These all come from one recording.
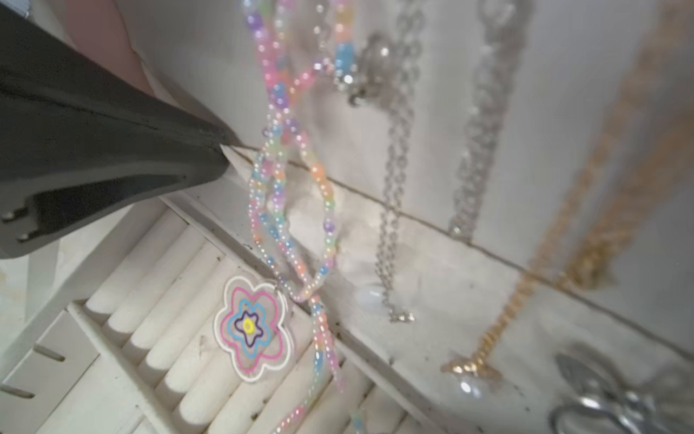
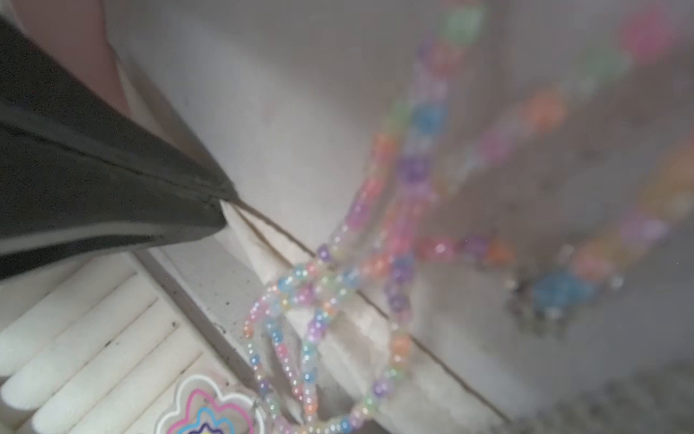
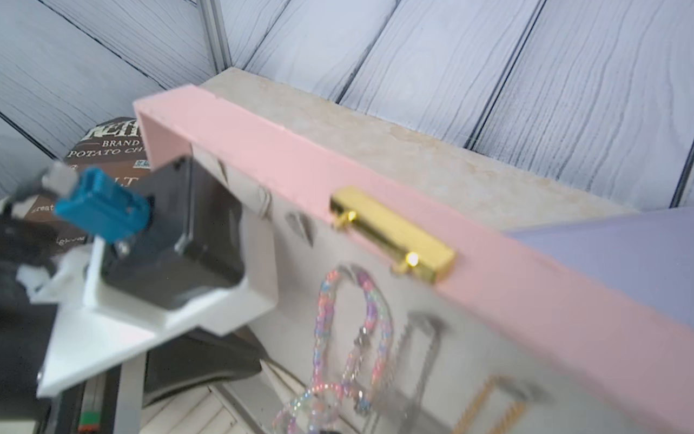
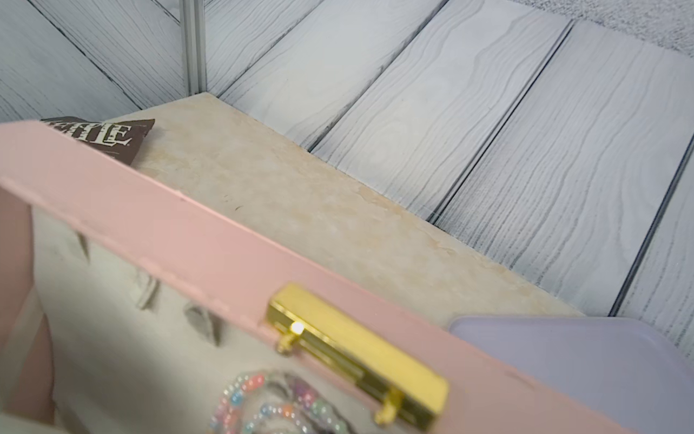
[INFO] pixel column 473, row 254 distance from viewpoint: 473 millimetres
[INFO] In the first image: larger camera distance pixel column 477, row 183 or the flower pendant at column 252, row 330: the flower pendant at column 252, row 330
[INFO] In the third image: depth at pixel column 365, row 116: 560 millimetres
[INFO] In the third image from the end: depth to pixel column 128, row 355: 114 millimetres
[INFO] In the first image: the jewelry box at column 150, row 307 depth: 154 millimetres
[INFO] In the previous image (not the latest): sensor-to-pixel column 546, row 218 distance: 427 millimetres
